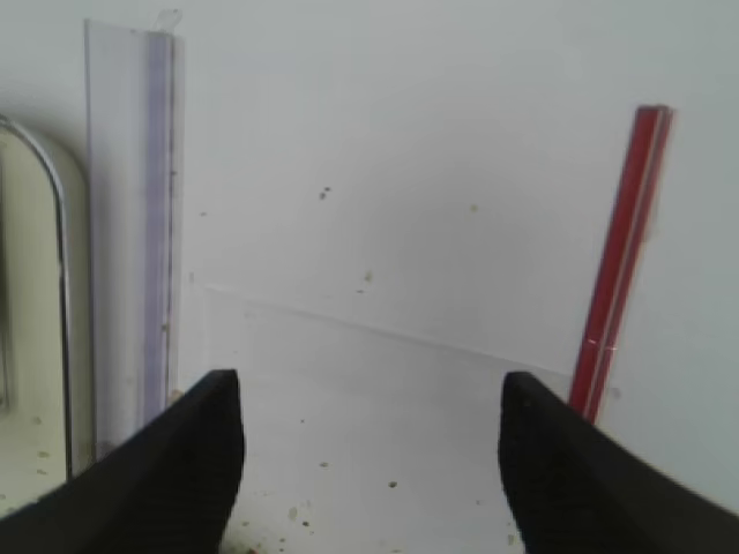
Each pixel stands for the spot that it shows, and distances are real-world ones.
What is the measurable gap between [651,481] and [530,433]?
0.02 metres

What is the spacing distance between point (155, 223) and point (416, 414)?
124 millimetres

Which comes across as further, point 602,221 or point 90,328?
point 90,328

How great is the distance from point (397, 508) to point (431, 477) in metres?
0.02

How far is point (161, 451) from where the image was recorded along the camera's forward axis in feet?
0.28

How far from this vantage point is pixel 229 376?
0.11m

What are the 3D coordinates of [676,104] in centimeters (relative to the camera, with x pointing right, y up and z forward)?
(9.5, 4.9, 17.9)

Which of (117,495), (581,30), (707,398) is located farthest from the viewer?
(707,398)

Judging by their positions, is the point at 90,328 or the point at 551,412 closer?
the point at 551,412

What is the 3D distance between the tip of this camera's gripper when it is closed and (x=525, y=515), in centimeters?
3.5

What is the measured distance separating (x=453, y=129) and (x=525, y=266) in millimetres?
54

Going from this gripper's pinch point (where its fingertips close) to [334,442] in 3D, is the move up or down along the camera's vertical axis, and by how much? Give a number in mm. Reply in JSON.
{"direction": "down", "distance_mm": 41}

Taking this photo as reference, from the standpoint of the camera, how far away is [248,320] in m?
0.22

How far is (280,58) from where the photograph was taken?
7.55 inches

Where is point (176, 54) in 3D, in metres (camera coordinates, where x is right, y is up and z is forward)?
(-0.068, 0.071, 0.196)

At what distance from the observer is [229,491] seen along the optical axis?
0.11 meters

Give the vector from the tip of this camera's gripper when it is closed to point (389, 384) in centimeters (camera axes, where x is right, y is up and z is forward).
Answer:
(0.7, -1.5, 9.8)

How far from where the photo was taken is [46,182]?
0.697 feet

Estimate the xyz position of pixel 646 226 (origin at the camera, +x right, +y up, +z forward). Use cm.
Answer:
(9.1, 1.1, 19.0)

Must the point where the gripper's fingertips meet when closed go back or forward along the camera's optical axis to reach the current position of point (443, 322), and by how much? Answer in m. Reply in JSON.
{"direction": "forward", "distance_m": 0.089}

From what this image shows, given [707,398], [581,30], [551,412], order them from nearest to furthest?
[551,412], [581,30], [707,398]

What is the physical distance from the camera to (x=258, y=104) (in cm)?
19.7

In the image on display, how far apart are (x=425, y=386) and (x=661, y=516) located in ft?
0.49

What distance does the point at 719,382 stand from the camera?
0.654 ft

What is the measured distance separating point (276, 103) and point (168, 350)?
10.7cm

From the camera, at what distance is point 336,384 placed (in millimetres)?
221

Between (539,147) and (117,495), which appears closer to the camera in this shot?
(117,495)
